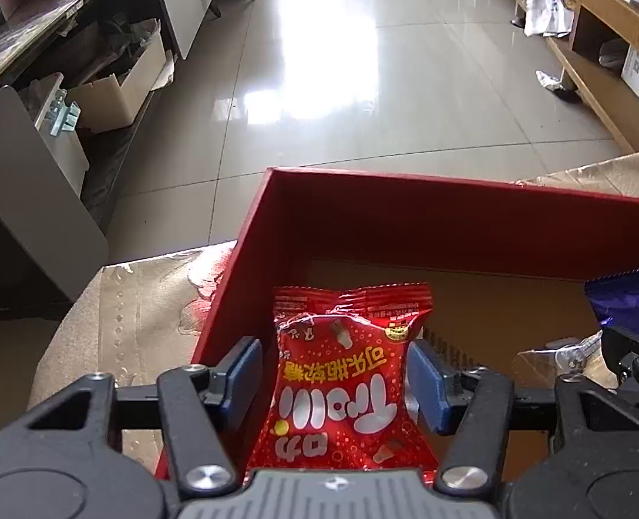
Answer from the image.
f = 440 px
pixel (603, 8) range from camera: 509 millimetres
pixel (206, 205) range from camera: 705 millimetres
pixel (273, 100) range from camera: 876 millimetres
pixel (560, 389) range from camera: 86 millimetres
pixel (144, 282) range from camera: 281 millimetres
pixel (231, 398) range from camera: 103 millimetres
